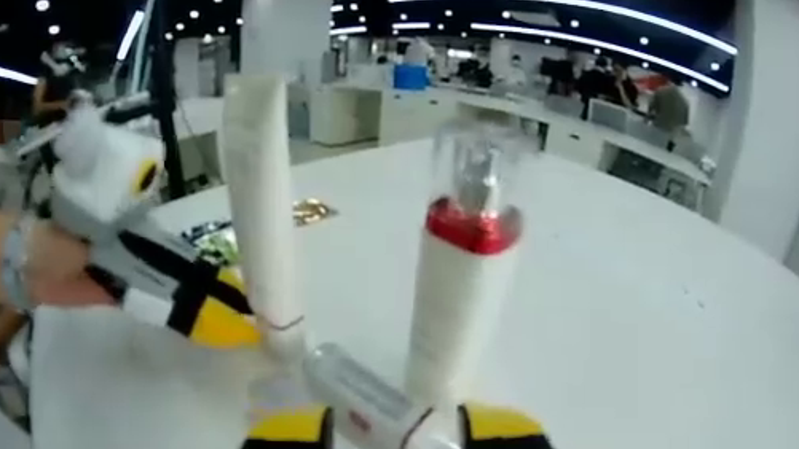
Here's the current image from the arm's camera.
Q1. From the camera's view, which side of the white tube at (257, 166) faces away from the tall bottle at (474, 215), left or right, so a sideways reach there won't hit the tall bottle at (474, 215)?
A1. Left

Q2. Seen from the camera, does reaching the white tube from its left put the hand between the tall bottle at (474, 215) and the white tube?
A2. No

